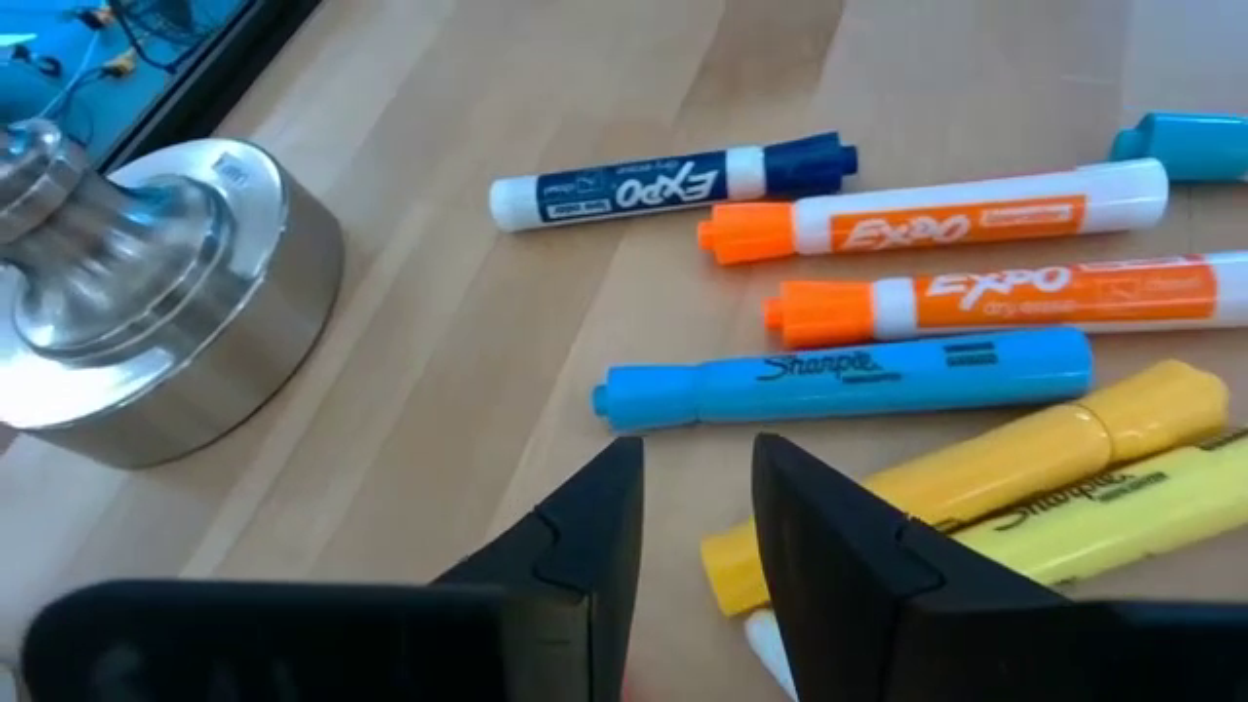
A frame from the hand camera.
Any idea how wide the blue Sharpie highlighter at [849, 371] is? The blue Sharpie highlighter at [849, 371] is approximately 1.7 centimeters in width.
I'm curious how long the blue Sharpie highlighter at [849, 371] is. The estimated length of the blue Sharpie highlighter at [849, 371] is 12.3 centimeters.
